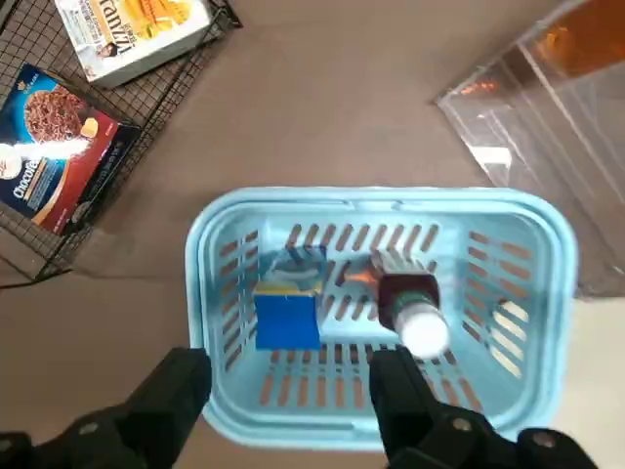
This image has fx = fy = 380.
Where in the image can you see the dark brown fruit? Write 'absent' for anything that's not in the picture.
absent
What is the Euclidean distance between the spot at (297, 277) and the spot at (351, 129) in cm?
Measured in 3D, the distance from the spot at (297, 277) to the spot at (351, 129) is 21.2cm.
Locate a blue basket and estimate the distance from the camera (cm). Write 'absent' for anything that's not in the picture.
(379, 200), 30.7cm
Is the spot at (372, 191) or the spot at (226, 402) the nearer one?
When the spot at (372, 191) and the spot at (226, 402) are compared by distance to the camera, the closer is the spot at (372, 191).
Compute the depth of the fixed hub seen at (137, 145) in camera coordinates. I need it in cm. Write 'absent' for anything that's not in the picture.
absent
